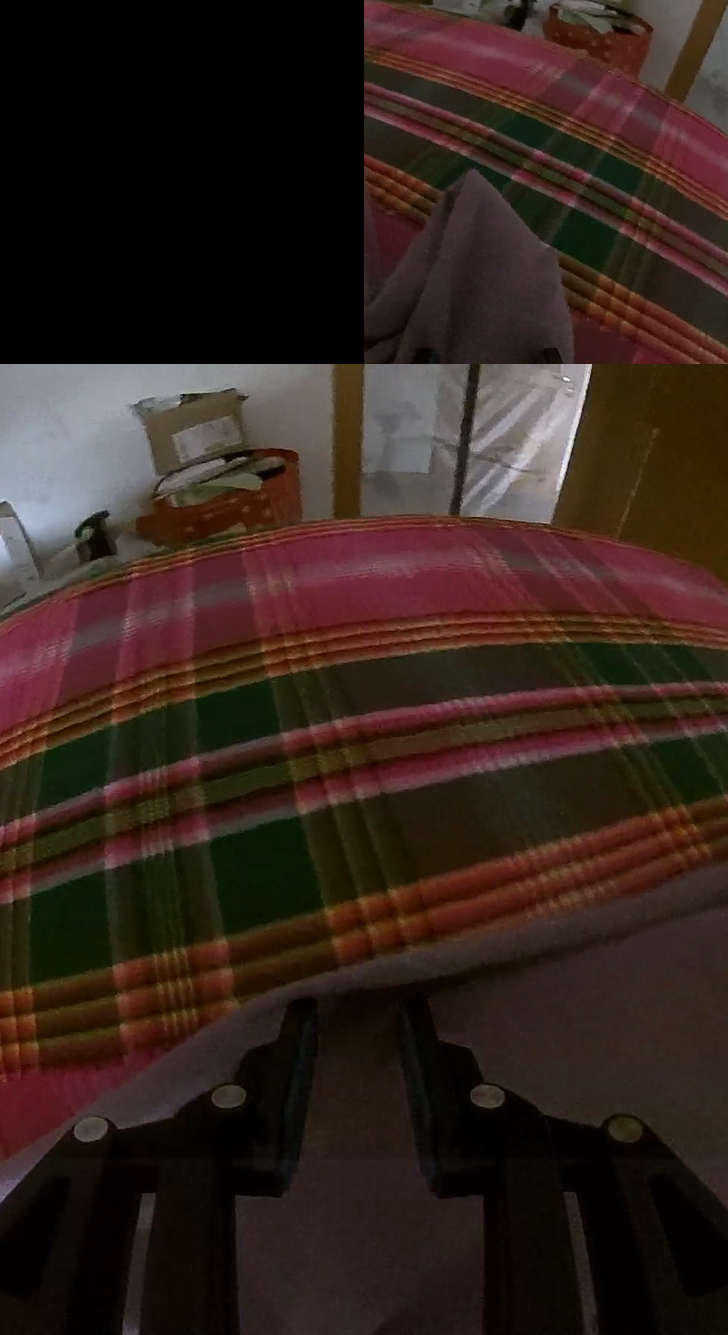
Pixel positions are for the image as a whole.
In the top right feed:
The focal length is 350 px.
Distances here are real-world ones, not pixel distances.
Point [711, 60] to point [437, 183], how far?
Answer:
56 inches.
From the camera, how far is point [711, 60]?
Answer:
51 inches.
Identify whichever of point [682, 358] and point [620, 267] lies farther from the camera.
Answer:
Point [620, 267].
